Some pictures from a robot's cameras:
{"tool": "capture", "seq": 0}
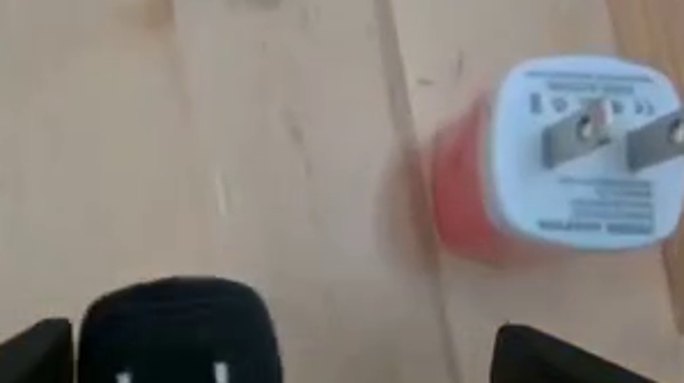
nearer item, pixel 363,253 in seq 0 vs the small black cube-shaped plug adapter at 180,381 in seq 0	small black cube-shaped plug adapter at 180,381 in seq 0
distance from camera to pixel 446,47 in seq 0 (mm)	157
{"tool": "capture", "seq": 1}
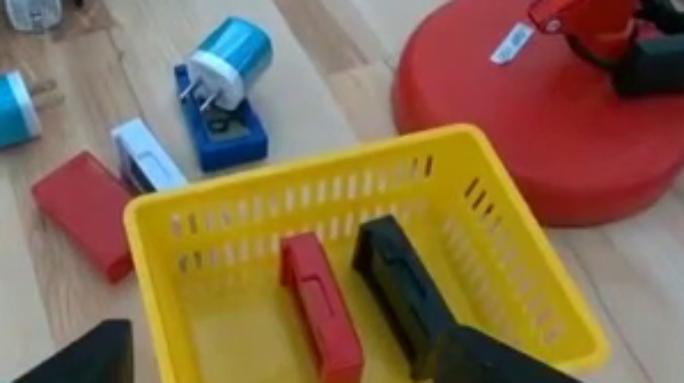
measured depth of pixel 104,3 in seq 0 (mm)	146
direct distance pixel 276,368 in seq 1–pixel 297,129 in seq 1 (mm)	135
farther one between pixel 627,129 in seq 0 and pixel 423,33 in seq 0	pixel 423,33 in seq 0
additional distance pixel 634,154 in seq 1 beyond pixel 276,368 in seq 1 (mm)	59
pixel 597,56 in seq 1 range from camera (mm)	377
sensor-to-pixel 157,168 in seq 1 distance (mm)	330
